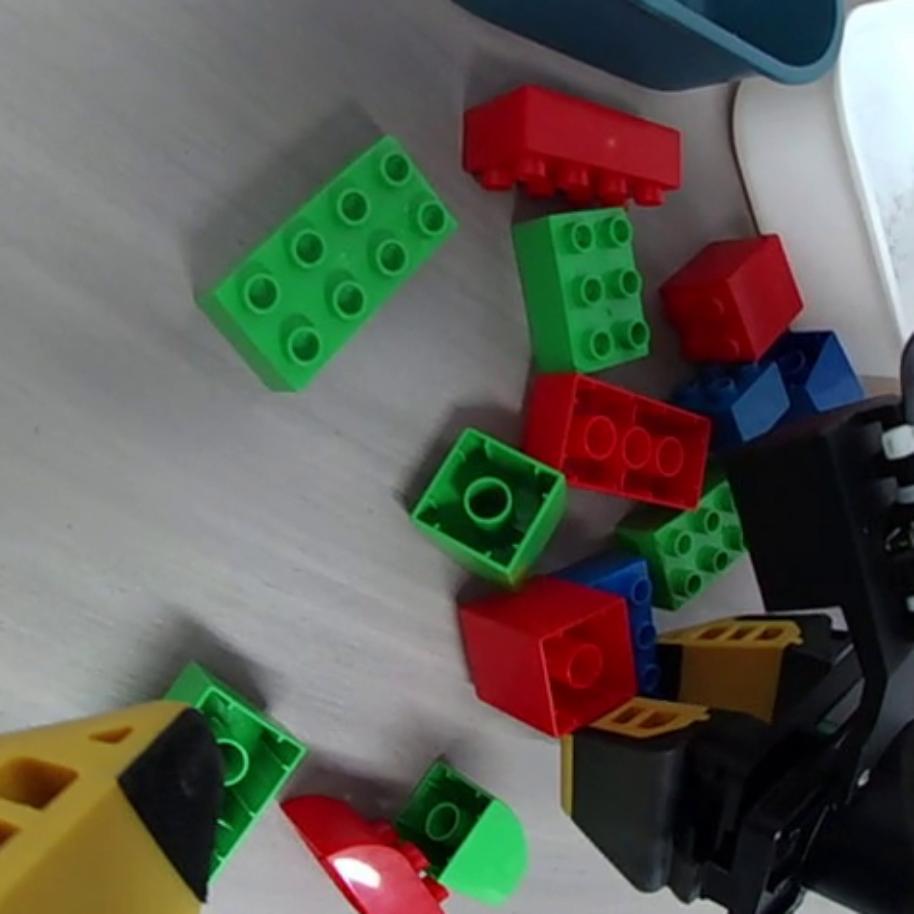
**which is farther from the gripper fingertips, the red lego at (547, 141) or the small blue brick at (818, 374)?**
The small blue brick.

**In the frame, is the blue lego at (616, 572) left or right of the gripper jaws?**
Right.

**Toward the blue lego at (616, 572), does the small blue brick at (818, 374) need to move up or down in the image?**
Down.

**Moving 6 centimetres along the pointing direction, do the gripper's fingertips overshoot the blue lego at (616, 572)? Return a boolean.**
False

